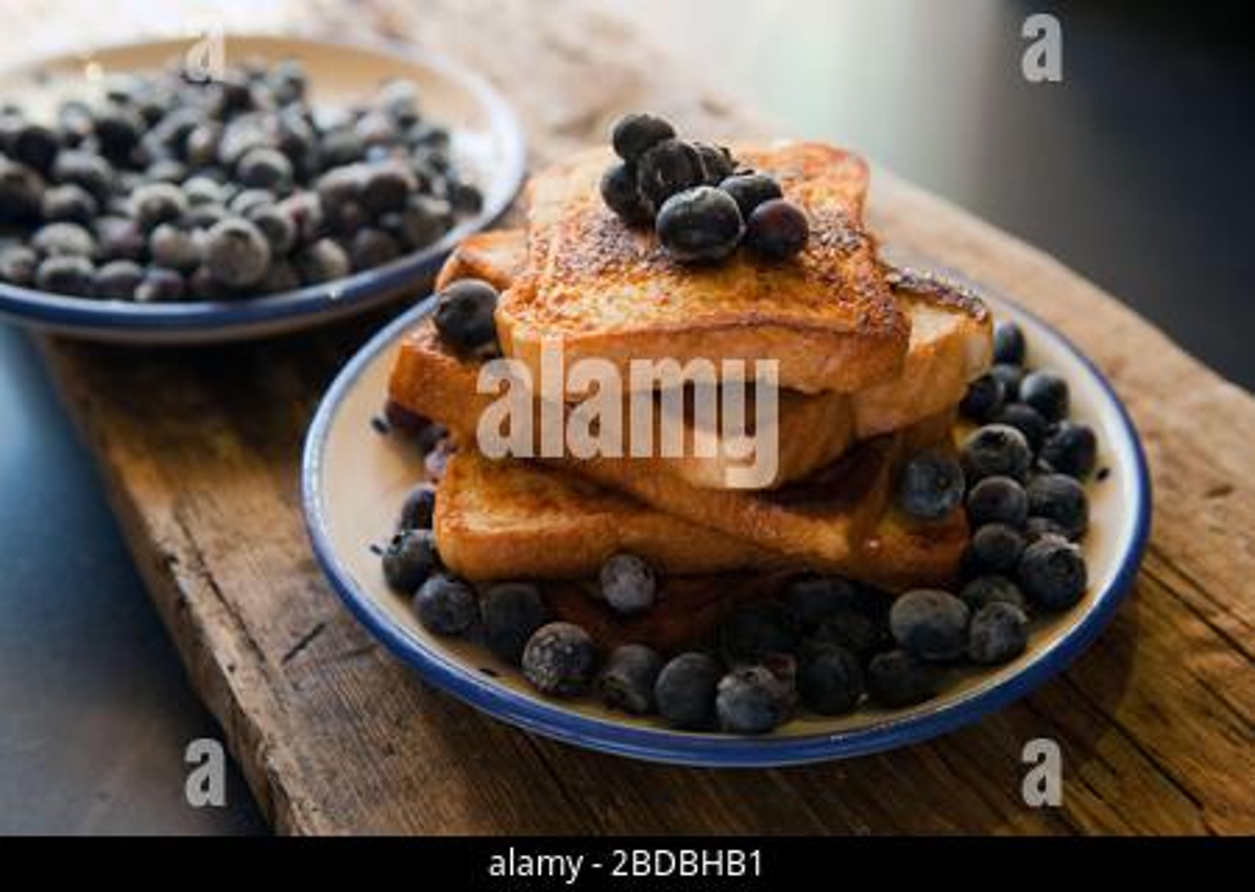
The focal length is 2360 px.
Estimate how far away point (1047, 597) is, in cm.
52.4
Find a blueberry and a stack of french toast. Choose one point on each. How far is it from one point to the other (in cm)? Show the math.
Blueberry: at (701, 224), depth ≈ 52.2 cm
Stack of french toast: at (729, 321), depth ≈ 51.3 cm
Gap in the image plane ≈ 2.3 cm
Depth gap = 52.2 - 51.3 = 0.9 cm
Distance = √(gap in the image plane² + depth gap²) = √(2.3² + 0.9²) = 2.5 cm
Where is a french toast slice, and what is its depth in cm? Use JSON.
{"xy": [746, 517], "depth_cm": 52.2}
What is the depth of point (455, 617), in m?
0.523
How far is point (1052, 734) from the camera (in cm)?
52.8
